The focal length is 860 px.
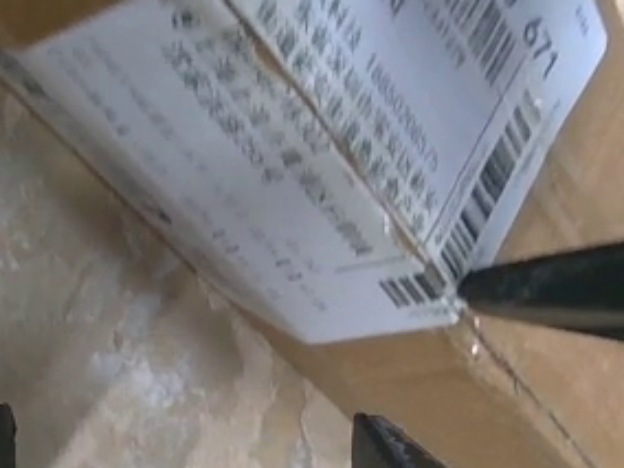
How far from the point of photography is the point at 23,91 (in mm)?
144

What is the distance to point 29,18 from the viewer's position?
11.9cm

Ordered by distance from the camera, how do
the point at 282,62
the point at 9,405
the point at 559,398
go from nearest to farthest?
the point at 282,62, the point at 9,405, the point at 559,398

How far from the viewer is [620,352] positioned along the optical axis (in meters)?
0.19

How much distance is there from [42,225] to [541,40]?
0.10 m

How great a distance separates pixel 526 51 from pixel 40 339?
4.13 inches

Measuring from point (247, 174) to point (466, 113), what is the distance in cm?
3.8

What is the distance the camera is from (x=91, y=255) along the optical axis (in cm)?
17.3

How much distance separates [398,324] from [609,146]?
61 mm

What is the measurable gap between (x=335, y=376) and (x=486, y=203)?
53mm

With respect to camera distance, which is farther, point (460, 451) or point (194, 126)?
point (460, 451)

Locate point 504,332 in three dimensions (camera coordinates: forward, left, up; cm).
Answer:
(15.6, -3.4, -1.8)

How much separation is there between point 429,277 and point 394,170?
0.02 m

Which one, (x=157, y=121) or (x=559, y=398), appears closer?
(x=157, y=121)

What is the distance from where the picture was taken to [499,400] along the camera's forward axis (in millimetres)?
163

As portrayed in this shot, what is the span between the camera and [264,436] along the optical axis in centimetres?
21.2

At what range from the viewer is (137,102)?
126 mm

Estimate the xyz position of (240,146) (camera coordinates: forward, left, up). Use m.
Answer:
(0.127, 0.011, 0.013)

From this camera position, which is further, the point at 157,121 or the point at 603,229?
the point at 603,229

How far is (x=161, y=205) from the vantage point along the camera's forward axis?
0.498ft

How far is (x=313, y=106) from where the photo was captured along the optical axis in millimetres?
118

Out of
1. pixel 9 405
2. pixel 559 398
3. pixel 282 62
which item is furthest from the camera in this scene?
pixel 559 398

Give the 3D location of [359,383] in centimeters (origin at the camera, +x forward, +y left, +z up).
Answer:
(17.6, -0.9, -3.1)
